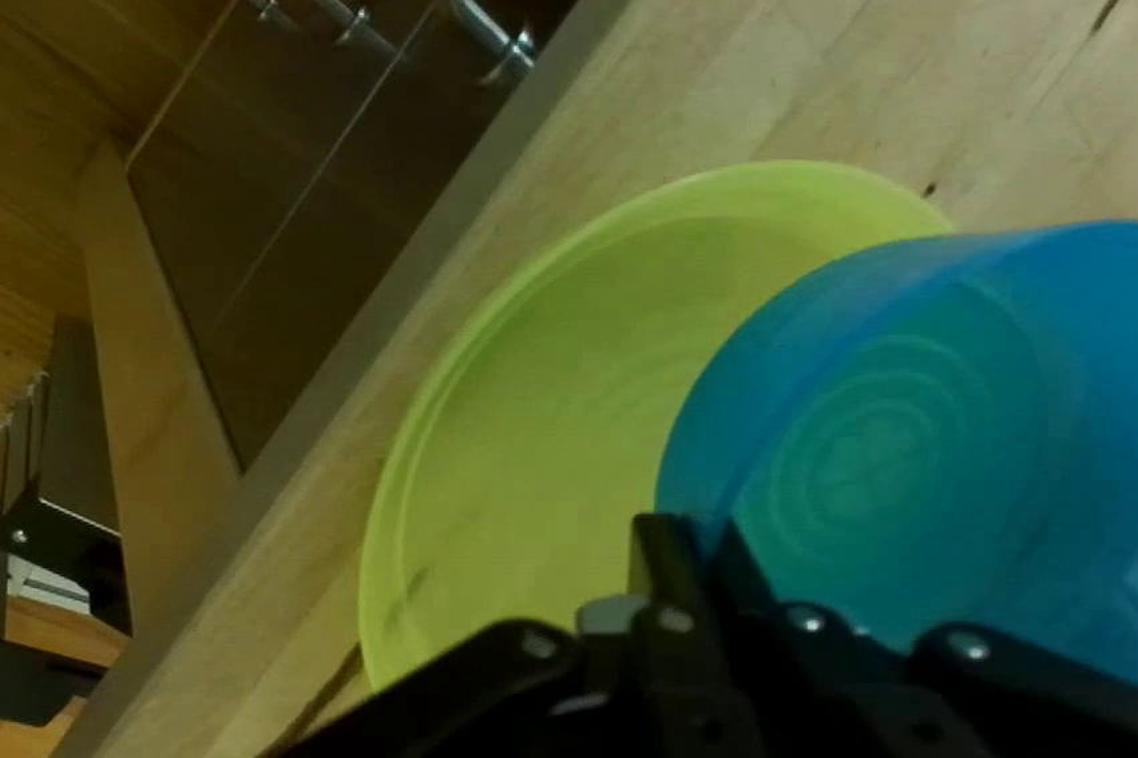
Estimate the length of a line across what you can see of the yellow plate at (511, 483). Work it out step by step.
Physical size ≈ 14.3 cm
Edge pixels: (362, 656), (809, 162)
Apparent size = sqrt((809 - 362)^2 + (656 - 162)^2) = 666 px
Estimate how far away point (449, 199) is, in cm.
21.9
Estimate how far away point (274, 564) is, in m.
0.22
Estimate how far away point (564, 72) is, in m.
0.21
